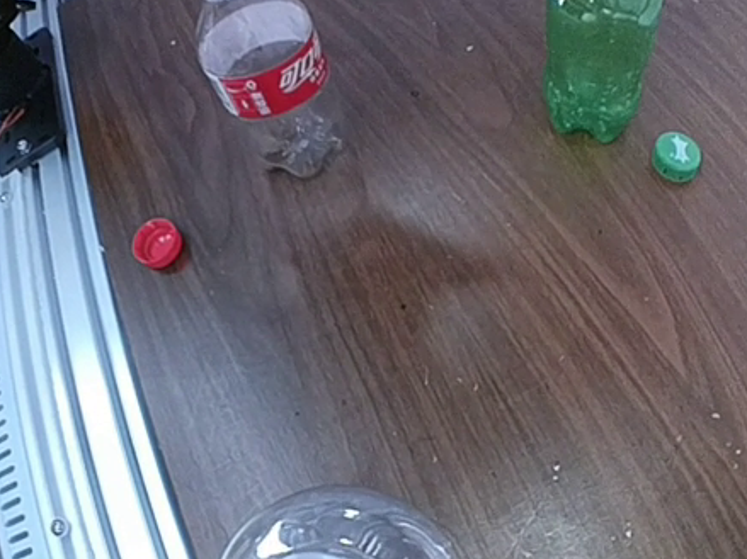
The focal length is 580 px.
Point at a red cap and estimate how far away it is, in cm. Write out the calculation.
Location: (155, 245)
Opposite edges: (139, 262), (174, 227)
Span in pixels = √((174 − 139)² + (262 − 227)²) = 49 px
Real span ≈ 3.1 cm
Distance = focal length × real span / span in pixels = 580 × 3.1 / 49 = 36.7 cm
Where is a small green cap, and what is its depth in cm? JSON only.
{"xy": [678, 157], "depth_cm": 27.2}
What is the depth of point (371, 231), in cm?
32.2
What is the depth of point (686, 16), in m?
0.32
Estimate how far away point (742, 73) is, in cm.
28.9
